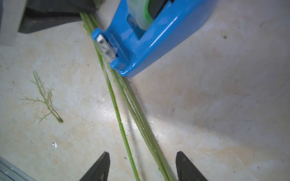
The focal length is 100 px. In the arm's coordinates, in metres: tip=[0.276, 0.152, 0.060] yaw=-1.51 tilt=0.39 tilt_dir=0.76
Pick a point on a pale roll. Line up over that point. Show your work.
Pale roll: at (137, 14)
Going straight down, the gripper lands at: (152, 126)
Offset right in the picture ≈ -0.005 m
Offset up in the picture ≈ 0.109 m
Picture right, in the arm's axes = (cos(yaw), sin(yaw)) = (cos(-1.51), sin(-1.51)) = (0.061, -0.998)
Picture up, in the arm's axes = (-sin(yaw), cos(yaw)) = (0.998, 0.061)
Move = offset right × picture right + offset up × picture up = -0.005 × (0.061, -0.998) + 0.109 × (0.998, 0.061) = (0.108, 0.012) m
Target = tip + move = (0.276, 0.152) + (0.108, 0.012) = (0.384, 0.164) m
Distance to move = √(0.108² + 0.012²) = 0.109 m
Lined up before the move (within 0.02 m)? 0.109 ≥ 0.02, so no
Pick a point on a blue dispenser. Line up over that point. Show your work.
Blue dispenser: at (149, 47)
Going straight down, the gripper lands at: (152, 126)
Offset right in the picture ≈ 0.001 m
Offset up in the picture ≈ 0.089 m
Picture right, in the arm's axes = (cos(yaw), sin(yaw)) = (cos(-1.51), sin(-1.51)) = (0.061, -0.998)
Picture up, in the arm's axes = (-sin(yaw), cos(yaw)) = (0.998, 0.061)
Move = offset right × picture right + offset up × picture up = 0.001 × (0.061, -0.998) + 0.089 × (0.998, 0.061) = (0.089, 0.004) m
Target = tip + move = (0.276, 0.152) + (0.089, 0.004) = (0.365, 0.156) m
Distance to move = √(0.089² + 0.004²) = 0.089 m
Lined up before the move (within 0.02 m)? 0.089 ≥ 0.02, so no
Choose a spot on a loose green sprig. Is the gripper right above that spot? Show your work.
Loose green sprig: at (45, 100)
Going straight down, the gripper lands at: (152, 126)
Offset right in the picture ≈ -0.199 m
Offset up in the picture ≈ 0.022 m
Picture right, in the arm's axes = (cos(yaw), sin(yaw)) = (cos(-1.51), sin(-1.51)) = (0.061, -0.998)
Picture up, in the arm's axes = (-sin(yaw), cos(yaw)) = (0.998, 0.061)
Move = offset right × picture right + offset up × picture up = -0.199 × (0.061, -0.998) + 0.022 × (0.998, 0.061) = (0.010, 0.200) m
Target = tip + move = (0.276, 0.152) + (0.010, 0.200) = (0.286, 0.352) m
Distance to move = √(0.010² + 0.200²) = 0.200 m
Lined up (within 0.02 m)? 0.200 ≥ 0.02, so no
